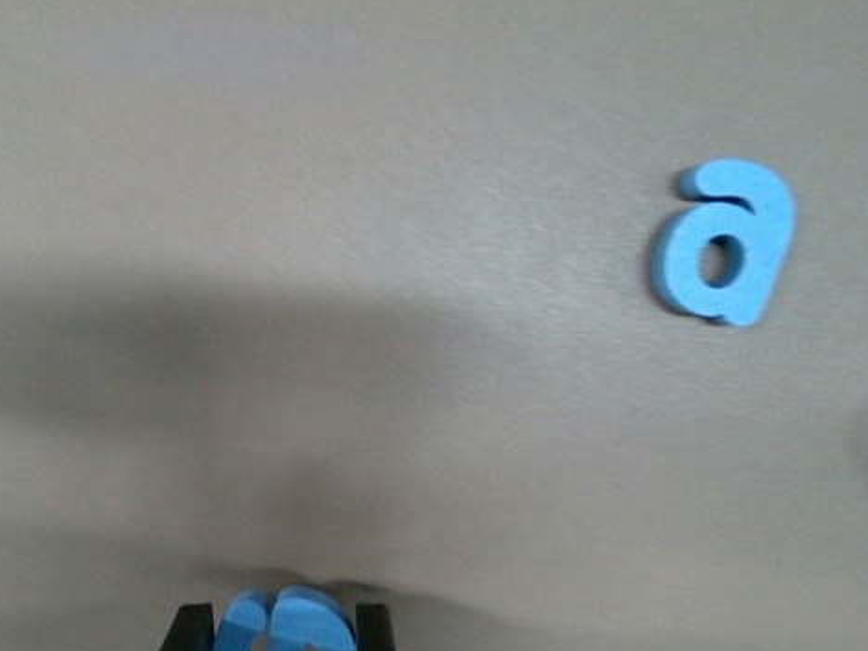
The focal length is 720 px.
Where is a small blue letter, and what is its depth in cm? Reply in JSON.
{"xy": [745, 213], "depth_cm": 14.8}
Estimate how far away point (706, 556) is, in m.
0.162
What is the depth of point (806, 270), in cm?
15.5
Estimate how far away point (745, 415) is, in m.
0.158
